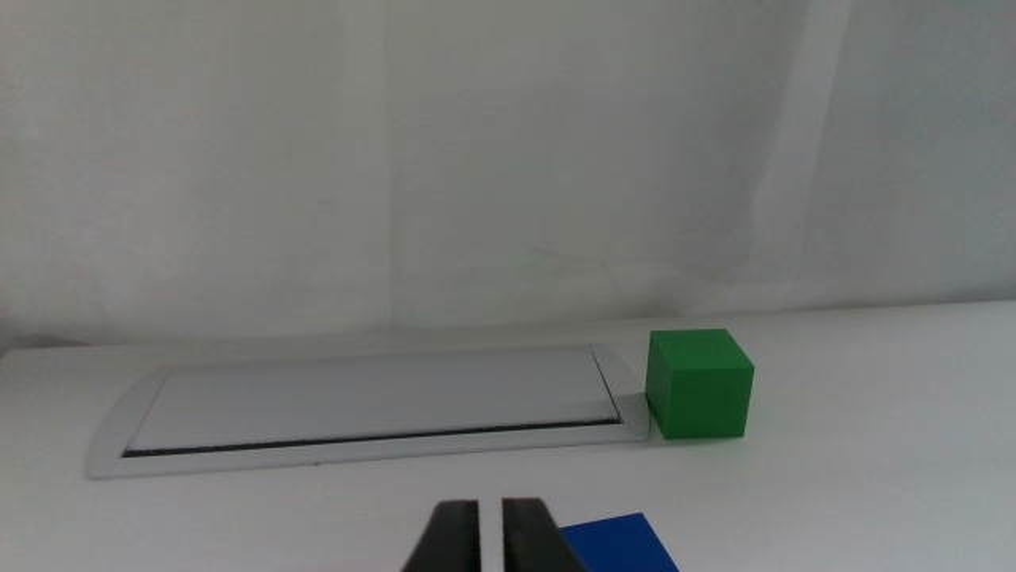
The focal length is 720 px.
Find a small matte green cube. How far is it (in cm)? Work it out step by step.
Location: (700, 371)
Edges: (700, 331), (700, 437)
Size in the image = 437 - 331 = 106 px
Physical size: about 6.5 cm
Depth = focal length * physical size / size in the image = 720 * 6.5 / 106 = 44.2 cm
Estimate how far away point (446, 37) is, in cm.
48.3
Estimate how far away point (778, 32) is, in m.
0.505
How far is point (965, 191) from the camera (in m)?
0.586
